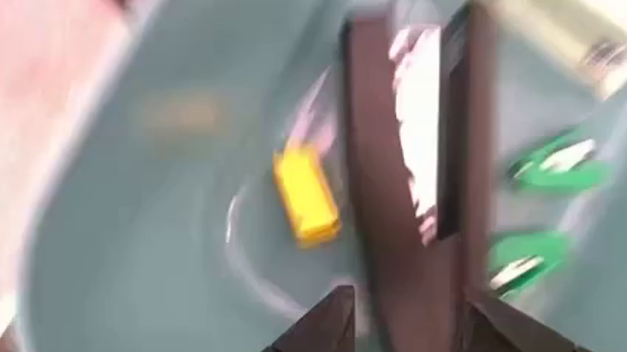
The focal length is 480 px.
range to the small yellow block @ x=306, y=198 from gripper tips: 0.084 m.
